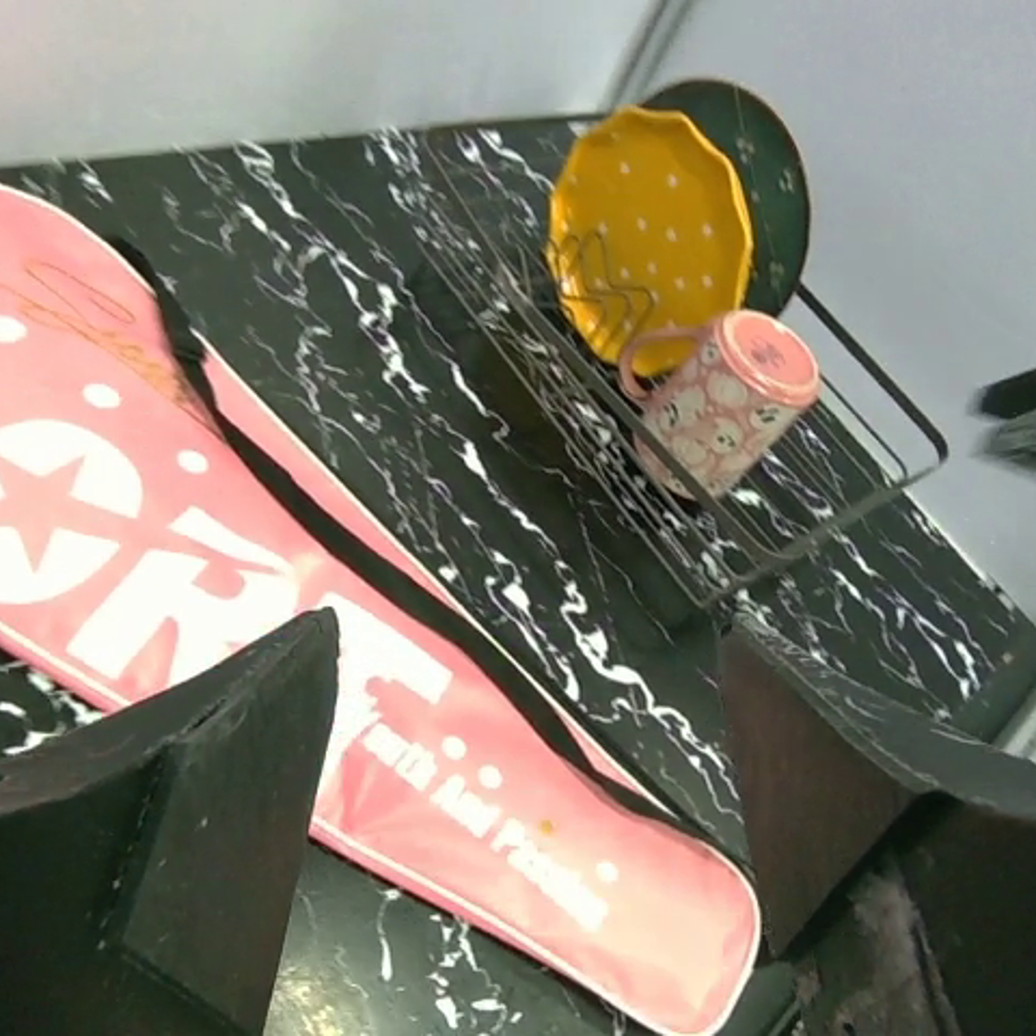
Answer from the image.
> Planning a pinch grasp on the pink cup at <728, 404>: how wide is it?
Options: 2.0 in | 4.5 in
4.5 in
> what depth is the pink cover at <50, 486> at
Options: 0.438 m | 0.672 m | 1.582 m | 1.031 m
0.438 m
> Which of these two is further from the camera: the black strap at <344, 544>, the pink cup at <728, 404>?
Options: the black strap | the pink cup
the pink cup
